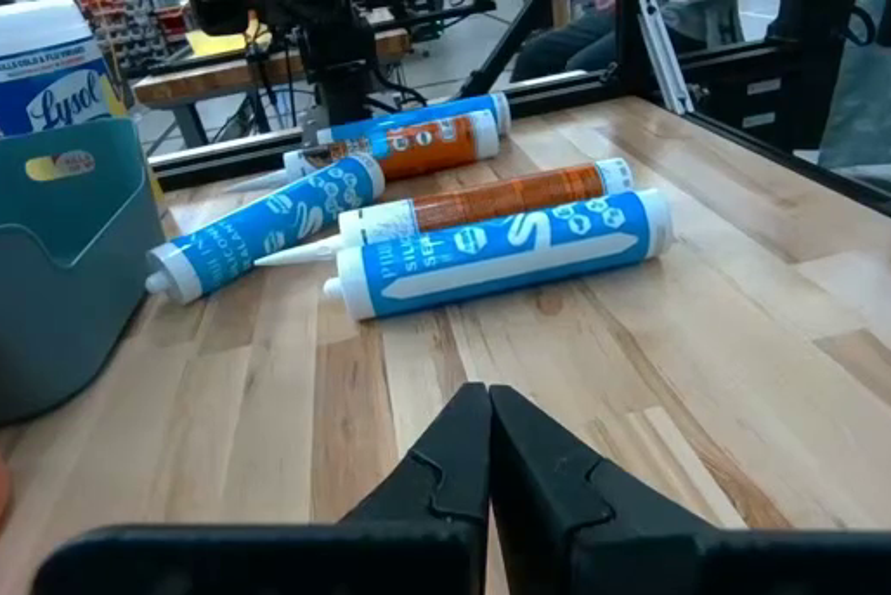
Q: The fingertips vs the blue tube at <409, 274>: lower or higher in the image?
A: lower
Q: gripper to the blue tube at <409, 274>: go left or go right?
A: left
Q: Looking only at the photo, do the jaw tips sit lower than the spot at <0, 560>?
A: no
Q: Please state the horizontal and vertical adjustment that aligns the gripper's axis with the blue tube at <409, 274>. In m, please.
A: left 0.034, down 0.040
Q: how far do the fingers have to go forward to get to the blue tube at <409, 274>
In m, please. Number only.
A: 0.243
